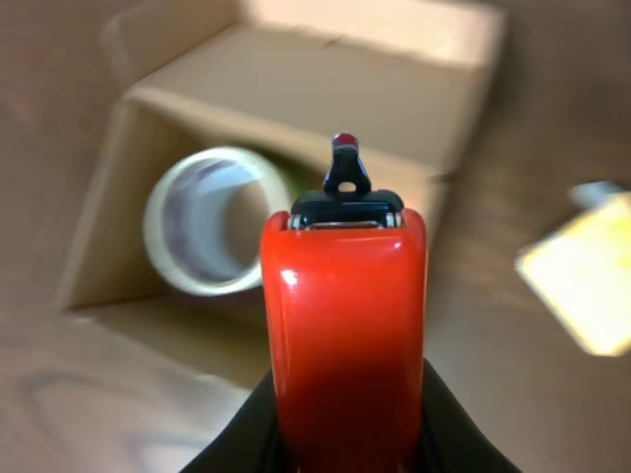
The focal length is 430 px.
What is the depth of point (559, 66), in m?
0.306
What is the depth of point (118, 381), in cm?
35.0
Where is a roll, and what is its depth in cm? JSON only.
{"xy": [207, 222], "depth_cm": 31.0}
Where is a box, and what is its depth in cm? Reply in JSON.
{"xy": [285, 97], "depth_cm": 25.7}
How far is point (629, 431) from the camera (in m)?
0.284
